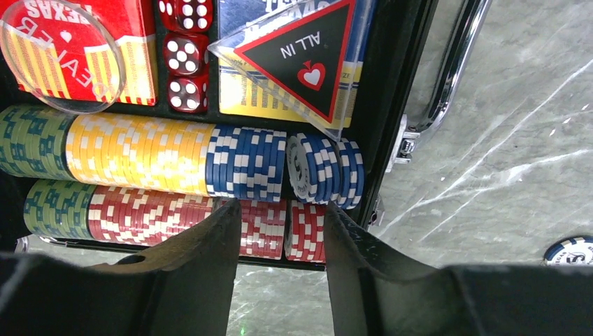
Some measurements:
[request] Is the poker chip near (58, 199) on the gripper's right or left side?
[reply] left
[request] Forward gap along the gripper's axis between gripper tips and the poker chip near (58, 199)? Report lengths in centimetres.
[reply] roughly 1.0 cm
